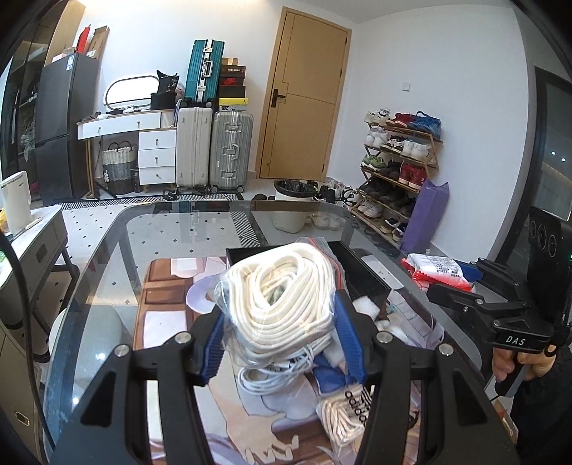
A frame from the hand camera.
Now find how far the black bin seen at (x=361, y=272) is from the surface at (x=344, y=142). [metres] Return JSON.
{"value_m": 2.38}
Which is nearer to us in this shot, the black bin seen at (x=361, y=272) or the surface at (x=185, y=121)? Return JSON.
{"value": "black bin seen at (x=361, y=272)"}
how far away is the surface at (x=256, y=191) from the camera in this shot
[metres] Return JSON.
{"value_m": 2.01}
Which one's further back, the surface at (x=423, y=186) or the surface at (x=344, y=142)? Return JSON.
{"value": "surface at (x=344, y=142)"}
Estimate depth: the surface at (x=198, y=262). [metres] Return JSON.
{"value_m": 0.33}
Can you tell how far the surface at (x=226, y=422) is from the camera? [metres] Return JSON.
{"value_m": 0.14}
